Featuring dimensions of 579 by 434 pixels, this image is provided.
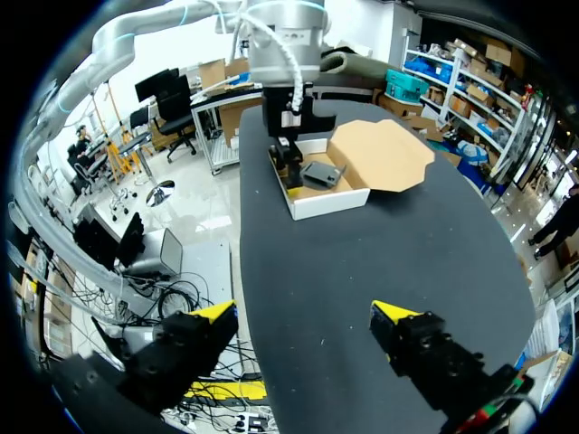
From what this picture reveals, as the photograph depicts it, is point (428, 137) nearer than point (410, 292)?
No

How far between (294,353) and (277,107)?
322 millimetres

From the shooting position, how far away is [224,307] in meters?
0.09

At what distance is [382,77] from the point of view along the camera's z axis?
1.44m

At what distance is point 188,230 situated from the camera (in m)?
1.26

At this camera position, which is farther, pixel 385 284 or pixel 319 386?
pixel 385 284

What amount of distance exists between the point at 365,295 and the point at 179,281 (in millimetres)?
1020

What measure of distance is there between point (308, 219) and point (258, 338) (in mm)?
209

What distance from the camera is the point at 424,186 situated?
399 mm

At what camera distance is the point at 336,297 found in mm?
251

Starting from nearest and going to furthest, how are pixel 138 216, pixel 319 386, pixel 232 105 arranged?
pixel 319 386 < pixel 138 216 < pixel 232 105

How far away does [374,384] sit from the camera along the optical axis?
0.573 ft

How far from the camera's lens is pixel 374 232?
1.032 ft

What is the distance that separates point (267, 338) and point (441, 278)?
0.973ft

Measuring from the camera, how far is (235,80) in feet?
4.04

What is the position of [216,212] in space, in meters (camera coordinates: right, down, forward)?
(-0.654, -0.148, 1.351)

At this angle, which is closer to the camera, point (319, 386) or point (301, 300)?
point (319, 386)

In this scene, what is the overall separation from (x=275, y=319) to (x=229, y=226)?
1151 millimetres

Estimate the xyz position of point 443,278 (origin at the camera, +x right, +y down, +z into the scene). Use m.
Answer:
(0.250, 0.084, 0.259)

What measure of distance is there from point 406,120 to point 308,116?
75.09 inches

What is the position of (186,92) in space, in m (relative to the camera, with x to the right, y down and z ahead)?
(-1.442, -1.738, 1.565)

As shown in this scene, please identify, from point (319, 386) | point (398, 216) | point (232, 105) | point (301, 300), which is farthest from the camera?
point (232, 105)

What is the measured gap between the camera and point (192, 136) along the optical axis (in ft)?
6.84
